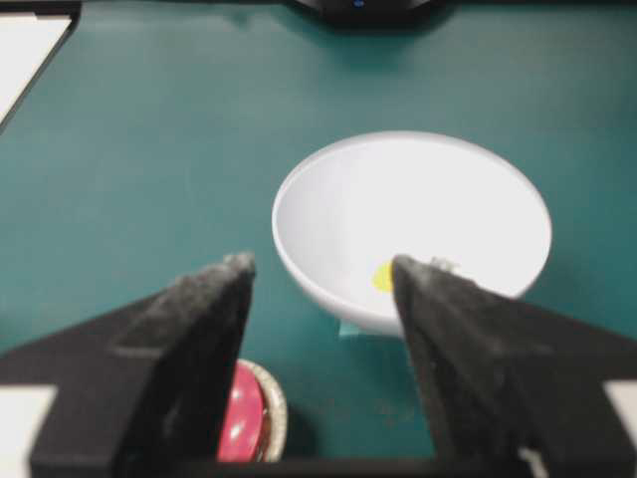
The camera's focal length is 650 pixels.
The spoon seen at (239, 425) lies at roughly 295mm from the camera.
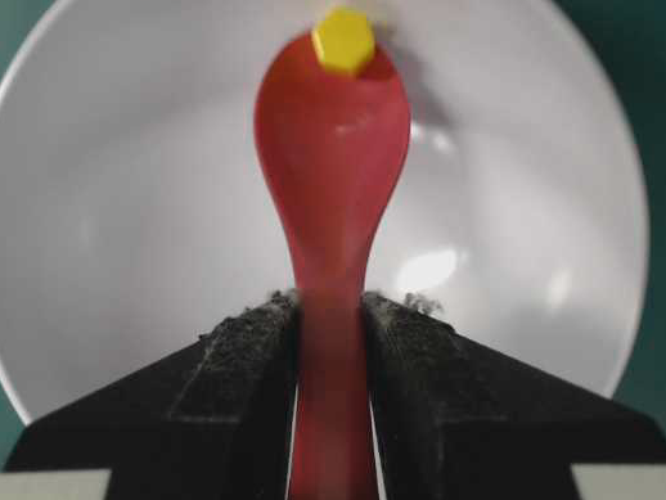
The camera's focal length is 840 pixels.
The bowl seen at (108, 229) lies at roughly 234mm from the camera.
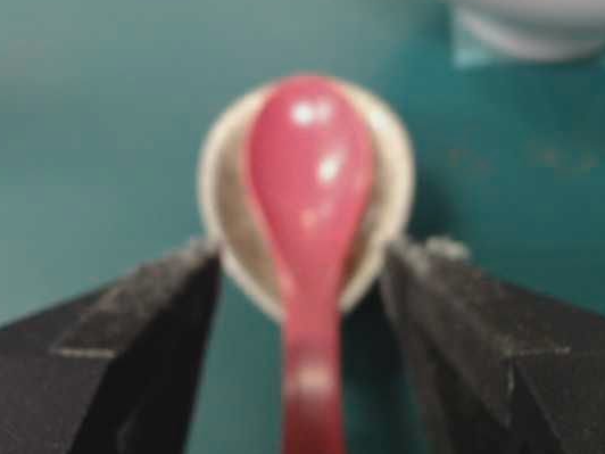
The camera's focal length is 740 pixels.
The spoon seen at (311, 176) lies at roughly 210mm from the camera.
